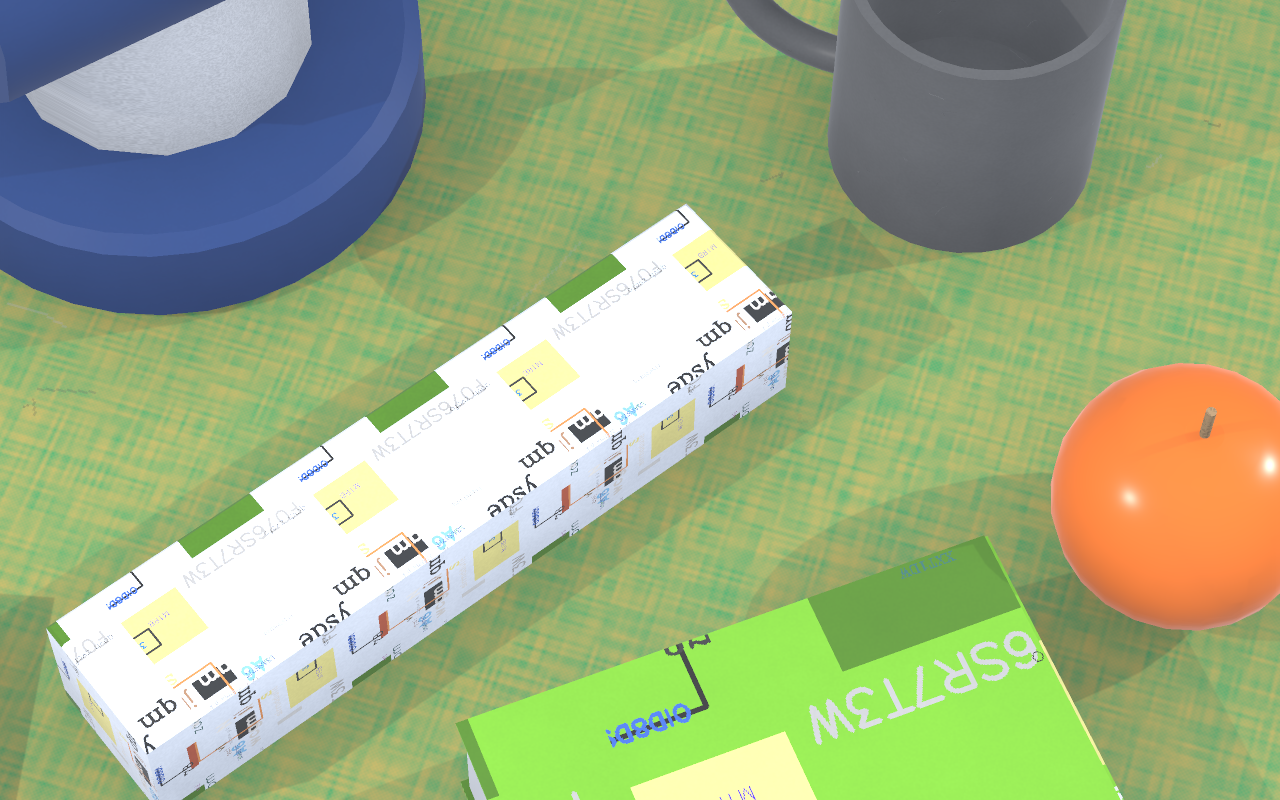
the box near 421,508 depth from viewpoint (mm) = 795
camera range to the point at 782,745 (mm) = 769
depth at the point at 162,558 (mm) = 787
